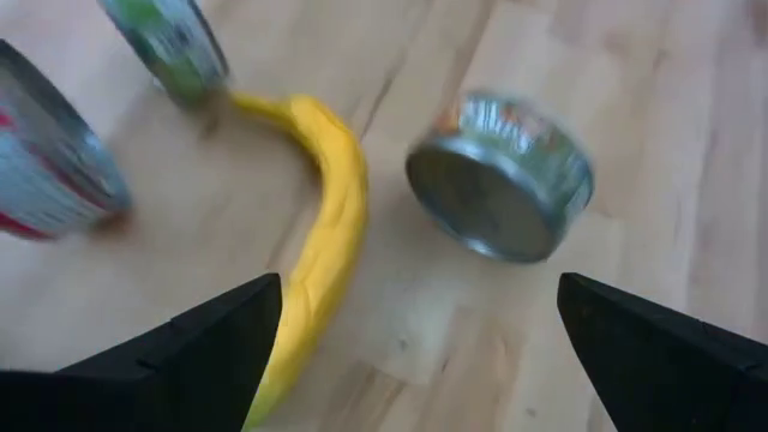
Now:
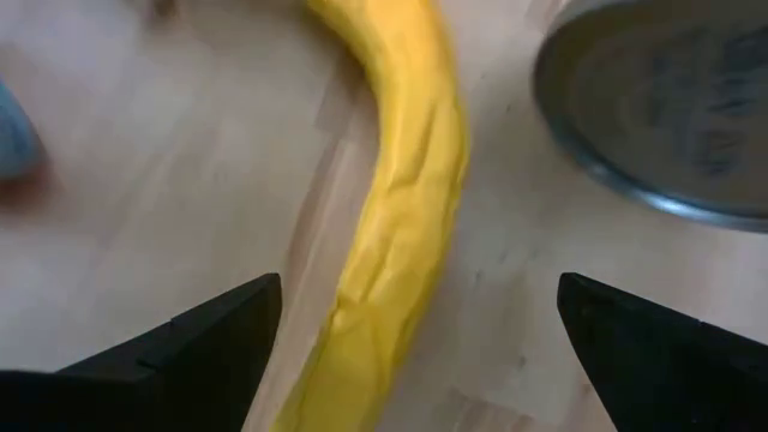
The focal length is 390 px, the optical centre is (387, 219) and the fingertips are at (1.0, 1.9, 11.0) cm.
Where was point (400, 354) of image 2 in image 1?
[320, 311]
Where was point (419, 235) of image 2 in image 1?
[335, 250]
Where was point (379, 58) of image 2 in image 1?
[325, 163]
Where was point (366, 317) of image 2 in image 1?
[302, 290]
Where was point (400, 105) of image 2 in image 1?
[331, 185]
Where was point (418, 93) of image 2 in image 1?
[340, 180]
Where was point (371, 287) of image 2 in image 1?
[307, 276]
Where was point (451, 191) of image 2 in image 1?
[356, 231]
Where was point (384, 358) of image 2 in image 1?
[311, 310]
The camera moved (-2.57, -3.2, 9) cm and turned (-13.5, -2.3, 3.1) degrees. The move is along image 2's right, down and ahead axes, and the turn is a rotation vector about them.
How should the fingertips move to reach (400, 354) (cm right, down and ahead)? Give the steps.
Same point in image 1: (320, 311)
Lens distortion: small
Corrected for the turn = (320, 311) rotated by (13.5, 2.3, -3.1) degrees = (340, 220)
Disparity in y = 220 - 354 = -134 px
Pixels from centre = 220 - 219 = 1 px
Depth = (focal length × move down - pixels from centre × move ahead) / disparity = (390 × (-3.2) - 1 × 9) / (-134) = (-1248 - 9) / (-134) = -1257 / (-134) = 9.4 cm
Right of the camera = (x - centre x) × depth / focal length = (400 - 387) × 9.4 / 390 = 0.3 cm
Down from the camera = (y - centre y) × depth / focal length = (354 - 219) × 9.4 / 390 = 3.3 cm
From the fingertips = (right, down, depth) - fingertips = (0.3, 3.3, 9.4) - (1.0, 1.9, 11.0) = (-0.7, 1.4, -1.6) cm
Between the fingers? yes
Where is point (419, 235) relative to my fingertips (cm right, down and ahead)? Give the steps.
Same point in image 1: (335, 250)
Lens distortion: small
Corrected for the turn = (335, 250) rotated by (13.5, 2.3, -3.1) degrees = (350, 160)
Disparity in y = 160 - 235 = -75 px
Pixels from centre = 160 - 219 = -59 px
Depth = (focal length × move down - pixels from centre × move ahead) / disparity = (390 × (-3.2) - (-59) × 9) / (-75) = (-1248 - (-531)) / (-75) = -717 / (-75) = 9.6 cm
Right of the camera = (x - centre x) × depth / focal length = (419 - 387) × 9.6 / 390 = 0.8 cm
Down from the camera = (y - centre y) × depth / focal length = (235 - 219) × 9.6 / 390 = 0.4 cm
From the fingertips = (right, down, depth) - fingertips = (0.8, 0.4, 9.6) - (1.0, 1.9, 11.0) = (-0.2, -1.5, -1.4) cm
Between the fingers? no
